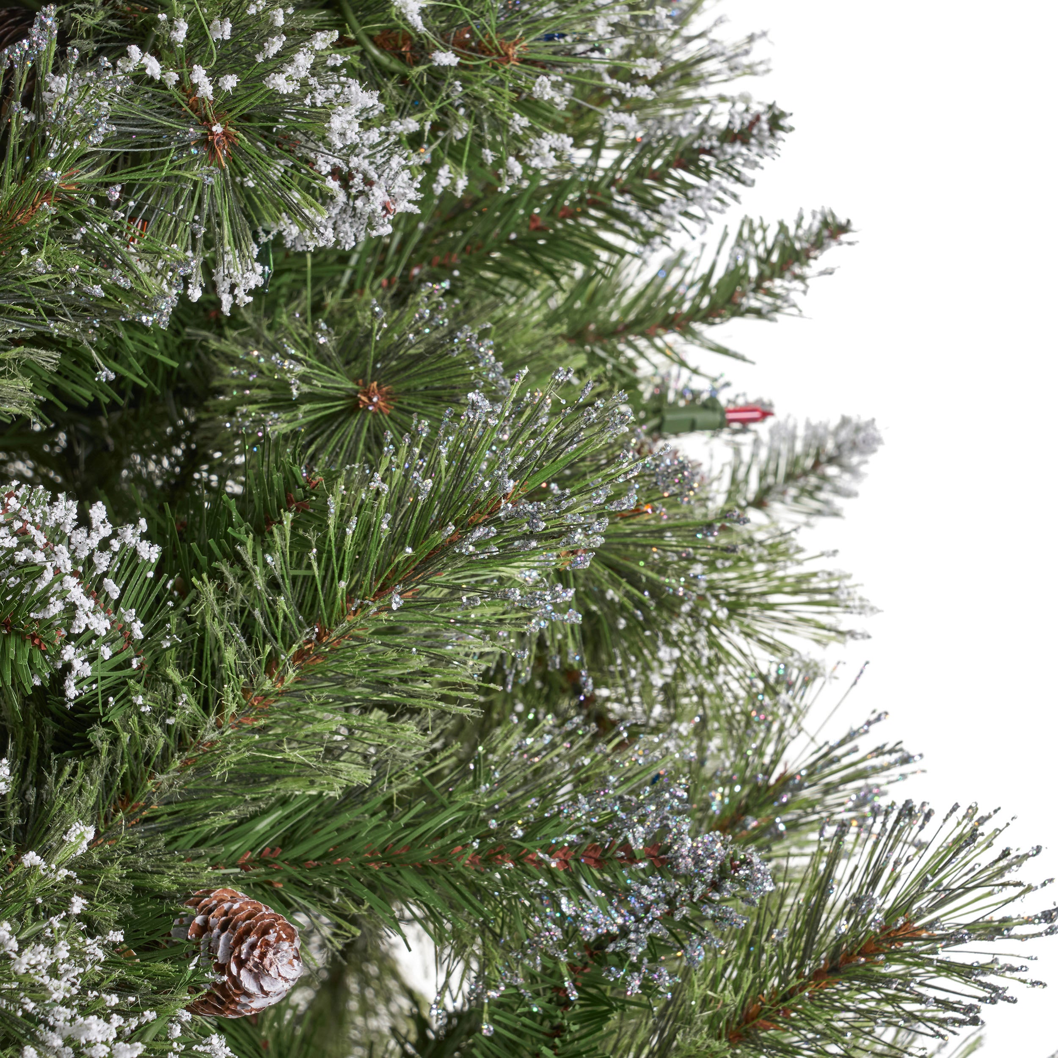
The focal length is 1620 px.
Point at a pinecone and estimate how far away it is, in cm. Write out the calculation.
Pixel: (241, 951)
Opposite edges: (208, 889), (268, 1005)
Size in pixels = sqrt((268 - 208)^2 + (1005 - 889)^2) = 131 px
Actual size ≈ 4.3 cm
Depth = focal length * actual size / size in pixels = 1620 * 4.3 / 131 = 53.2 cm
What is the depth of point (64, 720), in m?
0.556
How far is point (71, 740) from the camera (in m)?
0.559
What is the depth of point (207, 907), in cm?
54.1
